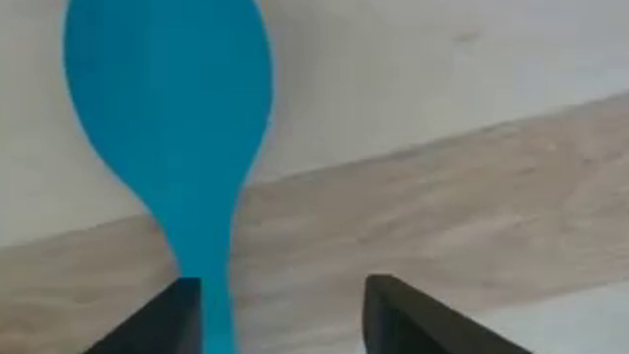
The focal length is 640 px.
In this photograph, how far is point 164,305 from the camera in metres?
0.088

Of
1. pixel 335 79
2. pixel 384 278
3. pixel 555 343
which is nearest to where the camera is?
pixel 384 278

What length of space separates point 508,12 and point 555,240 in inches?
2.12

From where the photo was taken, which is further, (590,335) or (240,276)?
(590,335)

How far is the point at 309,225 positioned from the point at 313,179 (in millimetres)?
10

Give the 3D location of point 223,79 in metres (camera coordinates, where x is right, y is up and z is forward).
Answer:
(-0.017, 0.018, 0.119)

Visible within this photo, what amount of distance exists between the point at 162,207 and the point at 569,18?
8.9 cm

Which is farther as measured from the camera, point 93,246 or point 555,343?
point 555,343

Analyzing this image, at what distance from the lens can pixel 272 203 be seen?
0.441 ft

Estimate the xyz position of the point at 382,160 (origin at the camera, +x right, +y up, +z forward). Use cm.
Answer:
(1.4, 0.3, 13.6)

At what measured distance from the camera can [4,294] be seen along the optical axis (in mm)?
130

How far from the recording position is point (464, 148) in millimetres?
138

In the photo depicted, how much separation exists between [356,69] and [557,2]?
0.041 metres

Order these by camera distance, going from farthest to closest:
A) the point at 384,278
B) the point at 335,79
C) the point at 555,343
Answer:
the point at 555,343
the point at 335,79
the point at 384,278

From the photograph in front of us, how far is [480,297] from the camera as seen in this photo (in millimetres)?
153

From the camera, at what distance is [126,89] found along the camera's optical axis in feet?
0.380

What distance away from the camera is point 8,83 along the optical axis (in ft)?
0.378

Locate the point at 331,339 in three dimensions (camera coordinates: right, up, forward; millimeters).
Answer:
(4, -38, 150)

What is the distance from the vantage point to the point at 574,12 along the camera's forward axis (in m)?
0.132

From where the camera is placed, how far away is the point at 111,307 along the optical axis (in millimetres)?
136

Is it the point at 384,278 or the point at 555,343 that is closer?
the point at 384,278

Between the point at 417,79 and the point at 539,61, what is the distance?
2.5cm

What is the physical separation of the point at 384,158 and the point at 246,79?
3.5 cm
